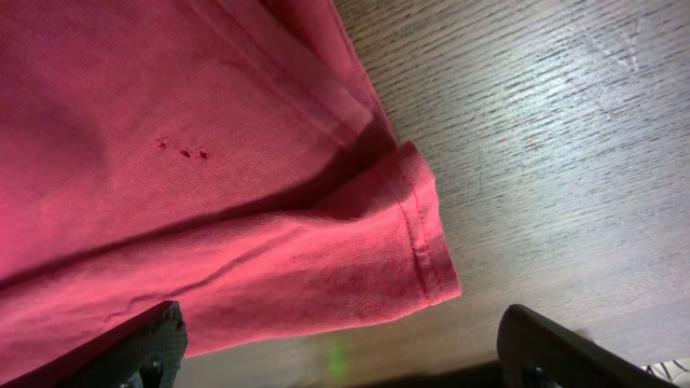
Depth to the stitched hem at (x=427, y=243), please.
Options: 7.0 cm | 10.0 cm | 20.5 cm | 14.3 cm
14.3 cm
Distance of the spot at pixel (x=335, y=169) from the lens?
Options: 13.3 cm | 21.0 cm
13.3 cm
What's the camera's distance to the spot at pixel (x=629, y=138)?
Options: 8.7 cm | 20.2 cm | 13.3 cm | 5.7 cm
13.3 cm
